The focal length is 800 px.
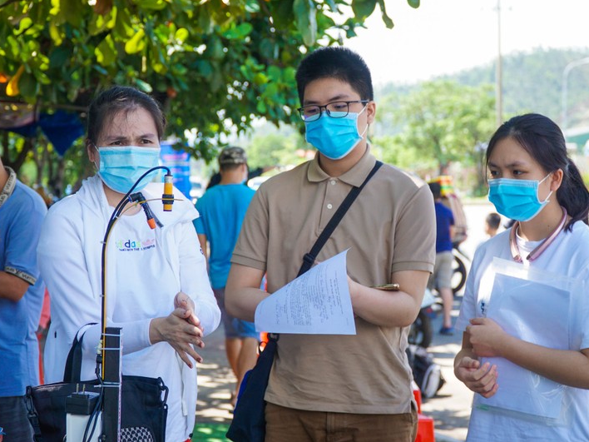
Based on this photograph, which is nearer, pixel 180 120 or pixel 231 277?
pixel 231 277

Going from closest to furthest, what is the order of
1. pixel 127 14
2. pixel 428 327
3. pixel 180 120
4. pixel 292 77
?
1. pixel 127 14
2. pixel 292 77
3. pixel 428 327
4. pixel 180 120

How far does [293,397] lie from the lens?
104 inches

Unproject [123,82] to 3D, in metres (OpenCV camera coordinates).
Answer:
(-1.61, -1.30, 7.61)

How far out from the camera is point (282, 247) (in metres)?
2.79

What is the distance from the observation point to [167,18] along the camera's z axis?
497cm

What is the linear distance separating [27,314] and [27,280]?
0.81ft

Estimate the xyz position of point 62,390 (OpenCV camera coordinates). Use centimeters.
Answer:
(-64, 47, 224)

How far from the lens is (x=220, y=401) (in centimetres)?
715

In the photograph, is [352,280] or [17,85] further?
[17,85]

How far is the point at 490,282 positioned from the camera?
2715 mm

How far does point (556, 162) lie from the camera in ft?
9.02

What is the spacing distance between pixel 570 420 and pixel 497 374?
26 cm

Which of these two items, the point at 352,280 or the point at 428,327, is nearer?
the point at 352,280

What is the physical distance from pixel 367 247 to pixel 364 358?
0.36 m

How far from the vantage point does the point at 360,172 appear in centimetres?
278

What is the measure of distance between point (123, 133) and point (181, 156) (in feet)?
37.9

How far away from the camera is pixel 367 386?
2622 mm

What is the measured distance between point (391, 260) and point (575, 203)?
68 cm

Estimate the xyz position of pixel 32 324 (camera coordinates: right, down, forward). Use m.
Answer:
(-1.21, 0.48, 3.75)

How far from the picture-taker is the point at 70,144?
10.3 metres

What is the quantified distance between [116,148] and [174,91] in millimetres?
5572

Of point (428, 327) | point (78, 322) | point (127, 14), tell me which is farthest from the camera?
point (428, 327)
